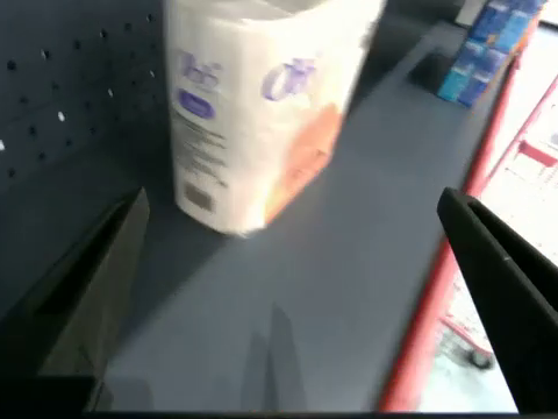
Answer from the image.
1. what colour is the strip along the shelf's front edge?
It's red.
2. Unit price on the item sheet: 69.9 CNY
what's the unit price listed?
69.9 CNY
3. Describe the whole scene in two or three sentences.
Two dark gripper fingers reach in from the sides over a dark grey shelf with a perforated back panel. A white wrapped pack with purple and orange printing stands on the shelf, and blue packaging sits farther off at the upper right. Beyond the shelf's front edge there's a bright floor with some red framework and a small wheel.
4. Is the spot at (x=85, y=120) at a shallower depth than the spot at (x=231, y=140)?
no
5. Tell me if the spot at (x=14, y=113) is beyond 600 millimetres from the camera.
no
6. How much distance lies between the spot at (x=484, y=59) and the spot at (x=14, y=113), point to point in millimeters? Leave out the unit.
468
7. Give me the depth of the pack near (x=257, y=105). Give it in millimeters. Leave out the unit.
203
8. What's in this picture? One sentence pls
A gripper camera view of a dark grey shelf holding a white plastic-wrapped pack, with some blue packaging further along.
